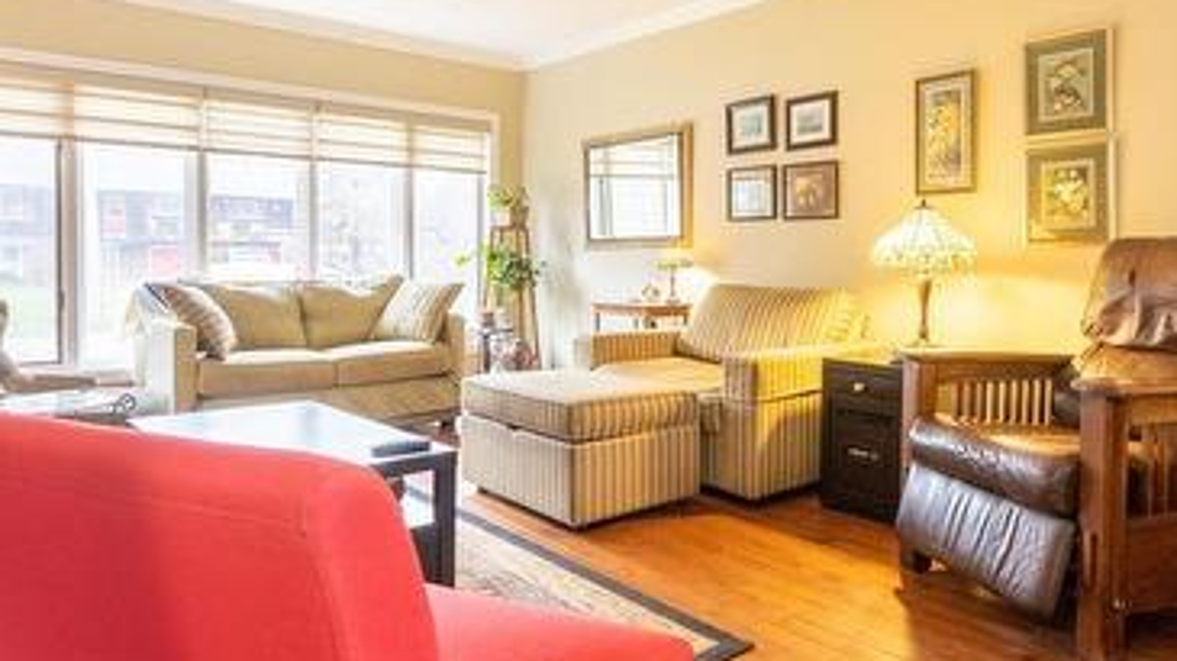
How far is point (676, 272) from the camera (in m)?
4.359
